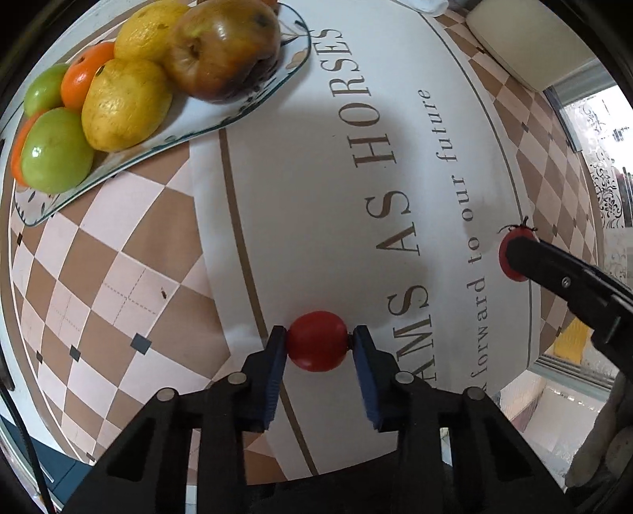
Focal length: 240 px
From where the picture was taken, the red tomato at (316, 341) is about eleven centimetres away.
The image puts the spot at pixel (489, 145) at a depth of sixteen centimetres.
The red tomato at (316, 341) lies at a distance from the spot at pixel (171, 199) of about twelve centimetres.
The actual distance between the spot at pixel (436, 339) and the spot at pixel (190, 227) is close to eighteen centimetres.
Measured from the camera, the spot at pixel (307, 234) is fourteen centimetres away.
